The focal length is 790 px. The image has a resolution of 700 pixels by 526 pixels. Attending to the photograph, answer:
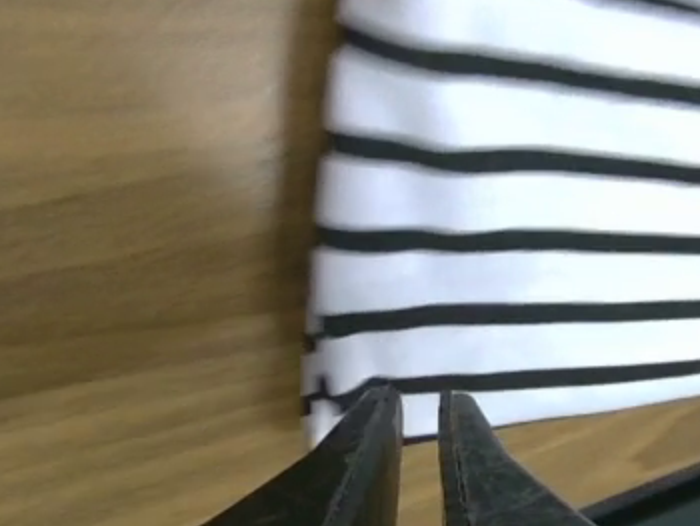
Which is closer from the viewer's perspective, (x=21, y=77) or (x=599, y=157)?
(x=21, y=77)

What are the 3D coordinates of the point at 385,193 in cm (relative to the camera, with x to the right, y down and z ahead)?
(0.7, -1.4, 16.1)

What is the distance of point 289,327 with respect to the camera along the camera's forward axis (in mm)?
177

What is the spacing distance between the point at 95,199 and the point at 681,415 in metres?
0.206

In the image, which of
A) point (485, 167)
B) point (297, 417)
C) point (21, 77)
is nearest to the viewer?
point (21, 77)

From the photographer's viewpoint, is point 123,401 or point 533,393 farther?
point 533,393

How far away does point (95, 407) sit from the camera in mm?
166

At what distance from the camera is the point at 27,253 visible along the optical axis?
0.148 m

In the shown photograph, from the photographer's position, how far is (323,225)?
0.533ft

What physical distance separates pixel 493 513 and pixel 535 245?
0.107m

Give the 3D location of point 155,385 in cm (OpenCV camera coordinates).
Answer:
(-4.1, 2.6, 17.0)

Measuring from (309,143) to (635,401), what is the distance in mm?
128

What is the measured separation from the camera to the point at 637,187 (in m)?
0.185

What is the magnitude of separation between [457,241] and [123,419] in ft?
0.265

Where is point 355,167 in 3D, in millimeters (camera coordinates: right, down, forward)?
(1, -19, 157)

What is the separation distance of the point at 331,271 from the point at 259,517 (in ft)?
0.276

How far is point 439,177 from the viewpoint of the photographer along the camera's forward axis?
16.2cm

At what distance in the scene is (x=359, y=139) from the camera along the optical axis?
0.156 meters

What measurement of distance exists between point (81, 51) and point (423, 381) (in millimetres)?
101

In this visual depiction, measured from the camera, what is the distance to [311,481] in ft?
0.319

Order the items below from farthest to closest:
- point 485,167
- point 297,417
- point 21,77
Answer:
1. point 297,417
2. point 485,167
3. point 21,77

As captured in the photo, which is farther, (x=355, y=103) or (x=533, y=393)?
(x=533, y=393)

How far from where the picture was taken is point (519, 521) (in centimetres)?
8.1
